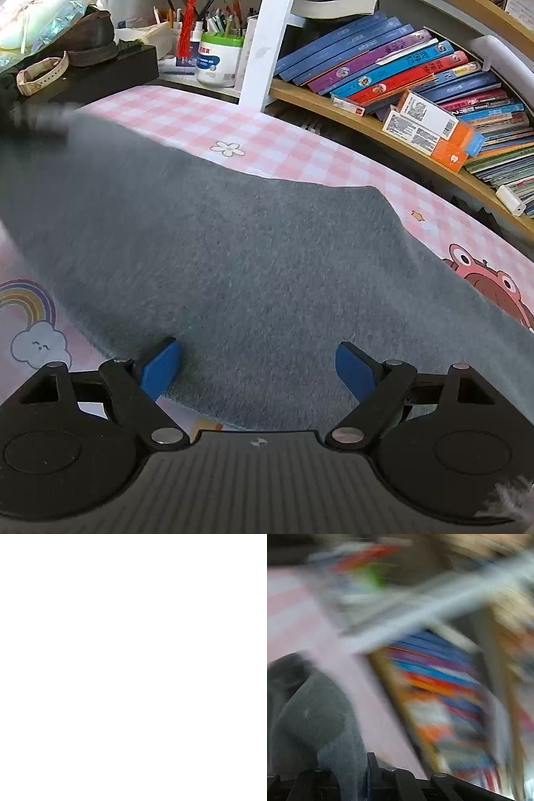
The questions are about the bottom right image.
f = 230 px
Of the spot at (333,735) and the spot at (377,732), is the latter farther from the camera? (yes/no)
yes

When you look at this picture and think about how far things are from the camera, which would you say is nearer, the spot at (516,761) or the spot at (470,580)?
the spot at (470,580)

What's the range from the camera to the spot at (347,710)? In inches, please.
5.1 in

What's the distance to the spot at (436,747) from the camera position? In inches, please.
27.5 in

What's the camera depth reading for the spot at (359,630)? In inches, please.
18.9 in

